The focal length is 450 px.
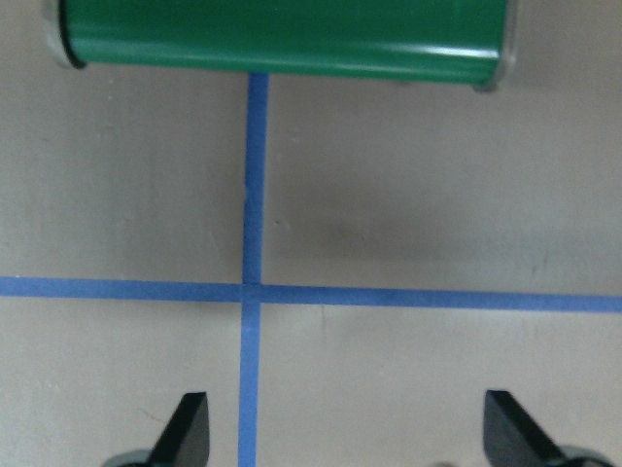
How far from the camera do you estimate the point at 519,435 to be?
0.120 meters

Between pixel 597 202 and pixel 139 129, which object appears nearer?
pixel 139 129

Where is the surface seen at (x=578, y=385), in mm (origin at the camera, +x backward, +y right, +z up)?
(-257, 152, -88)

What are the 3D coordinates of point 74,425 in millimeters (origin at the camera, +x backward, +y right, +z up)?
(-239, -129, -103)

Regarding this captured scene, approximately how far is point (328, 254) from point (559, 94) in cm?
14.6

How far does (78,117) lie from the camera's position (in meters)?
0.218

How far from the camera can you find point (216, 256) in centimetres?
23.1

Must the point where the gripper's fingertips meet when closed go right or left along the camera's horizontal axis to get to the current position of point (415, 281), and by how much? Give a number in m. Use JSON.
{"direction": "right", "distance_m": 0.042}

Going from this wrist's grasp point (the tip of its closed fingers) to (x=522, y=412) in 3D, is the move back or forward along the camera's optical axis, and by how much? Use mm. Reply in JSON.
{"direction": "back", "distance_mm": 32}

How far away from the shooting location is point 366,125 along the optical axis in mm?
227

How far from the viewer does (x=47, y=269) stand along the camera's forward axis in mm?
227

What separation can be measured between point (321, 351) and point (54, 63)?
0.195 meters

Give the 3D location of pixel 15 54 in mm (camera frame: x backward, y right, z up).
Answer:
(-212, -142, 85)

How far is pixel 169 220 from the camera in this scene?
0.227 m

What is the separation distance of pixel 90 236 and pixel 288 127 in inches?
4.46

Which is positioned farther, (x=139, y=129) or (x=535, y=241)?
(x=535, y=241)

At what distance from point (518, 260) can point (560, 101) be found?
3.37 inches

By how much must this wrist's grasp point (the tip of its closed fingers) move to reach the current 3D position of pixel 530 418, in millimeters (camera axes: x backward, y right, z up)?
(36, 48, 7)

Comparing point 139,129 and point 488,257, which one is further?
point 488,257

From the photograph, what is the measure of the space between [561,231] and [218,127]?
190 millimetres

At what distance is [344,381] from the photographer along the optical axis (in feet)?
0.807

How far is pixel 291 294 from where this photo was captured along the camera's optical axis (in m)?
0.237

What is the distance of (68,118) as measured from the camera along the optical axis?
0.713 ft

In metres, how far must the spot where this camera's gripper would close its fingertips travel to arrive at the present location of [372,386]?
0.093

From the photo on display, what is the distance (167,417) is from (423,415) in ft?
0.461
